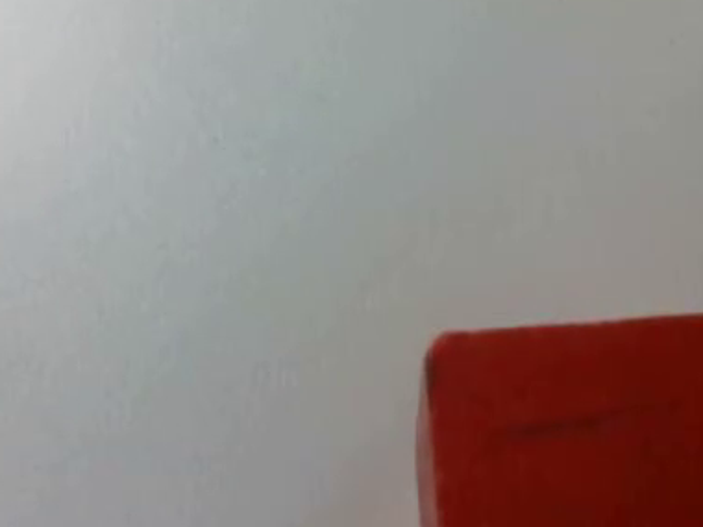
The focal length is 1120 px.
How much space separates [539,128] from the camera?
0.702ft

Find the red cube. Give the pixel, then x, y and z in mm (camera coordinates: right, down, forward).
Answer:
(633, 502), at (32, 27, 128)

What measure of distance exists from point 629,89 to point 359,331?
70 millimetres

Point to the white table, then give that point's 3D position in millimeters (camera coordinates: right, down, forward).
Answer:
(78, 224), at (-51, -7, 208)

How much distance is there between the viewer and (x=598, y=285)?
7.88 inches

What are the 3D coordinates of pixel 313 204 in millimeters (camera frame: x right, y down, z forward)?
(-7, -11, 208)

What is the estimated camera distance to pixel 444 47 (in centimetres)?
22.2

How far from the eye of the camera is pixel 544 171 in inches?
8.27

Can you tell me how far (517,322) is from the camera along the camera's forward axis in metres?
0.197

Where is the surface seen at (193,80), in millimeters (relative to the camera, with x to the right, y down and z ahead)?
(-31, -36, 220)

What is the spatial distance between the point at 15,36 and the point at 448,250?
0.097 metres

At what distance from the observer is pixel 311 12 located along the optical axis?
0.742 ft

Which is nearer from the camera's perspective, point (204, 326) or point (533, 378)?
point (533, 378)

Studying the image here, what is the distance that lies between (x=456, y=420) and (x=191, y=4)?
0.126 meters

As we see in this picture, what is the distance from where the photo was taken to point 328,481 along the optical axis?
186 millimetres

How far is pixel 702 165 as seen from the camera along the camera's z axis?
0.210 metres

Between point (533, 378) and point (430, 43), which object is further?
point (430, 43)

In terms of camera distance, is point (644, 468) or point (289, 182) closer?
point (644, 468)

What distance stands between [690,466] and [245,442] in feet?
0.271
